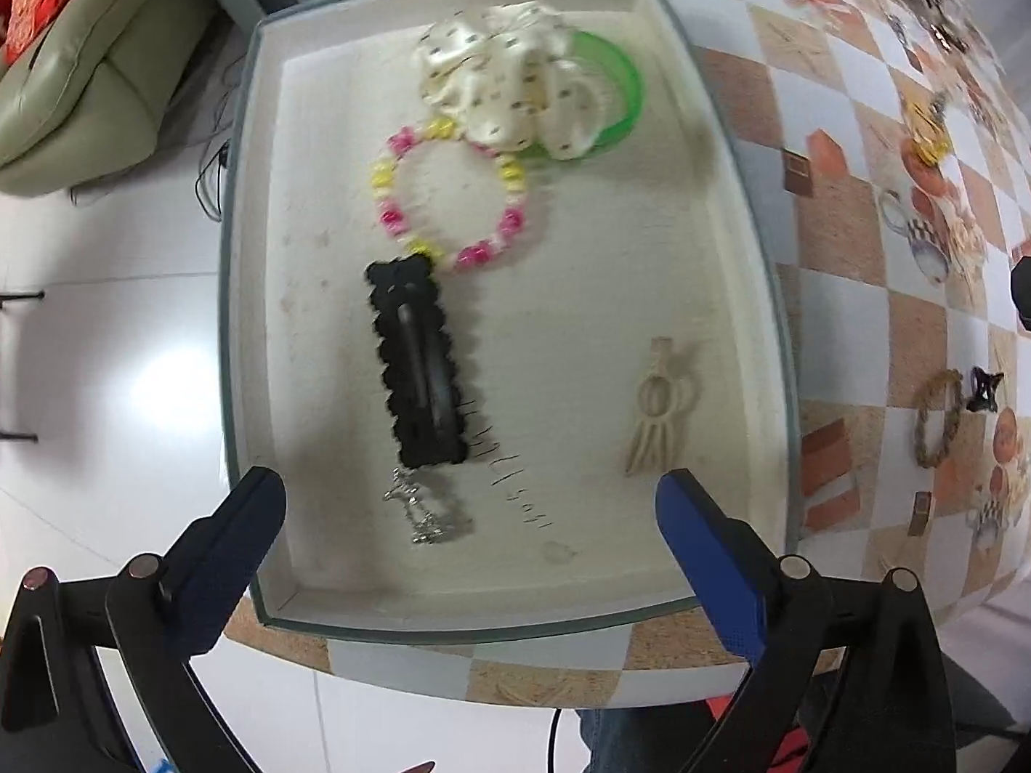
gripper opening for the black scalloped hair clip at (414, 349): 27 millimetres
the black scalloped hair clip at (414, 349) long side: 79 millimetres
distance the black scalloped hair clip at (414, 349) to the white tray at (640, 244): 103 millimetres
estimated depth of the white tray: 176 millimetres
